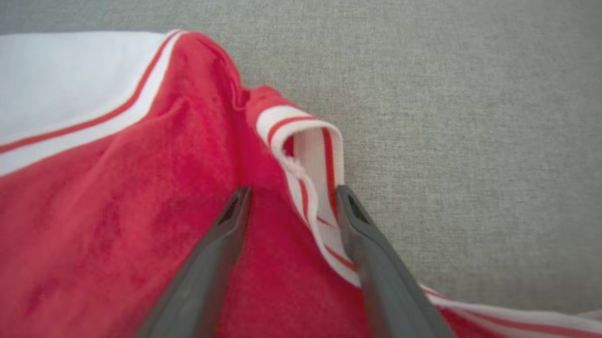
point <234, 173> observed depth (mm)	106
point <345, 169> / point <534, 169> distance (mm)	90
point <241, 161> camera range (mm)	108
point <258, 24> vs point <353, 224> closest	point <353, 224>
